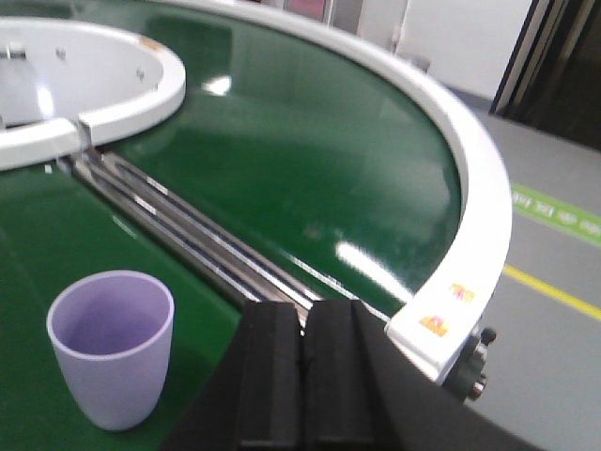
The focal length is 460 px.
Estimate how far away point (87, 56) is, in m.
1.02
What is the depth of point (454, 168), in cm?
75.3
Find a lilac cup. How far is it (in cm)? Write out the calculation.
Location: (111, 343)
Edge pixels: (110, 271), (110, 430)
Size in the image = 430 − 271 = 159 px
Actual size ≈ 11.4 cm
Distance from the camera = focal length × actual size ÷ size in the image = 460 × 11.4 ÷ 159 = 33.0 cm
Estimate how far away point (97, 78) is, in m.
1.03
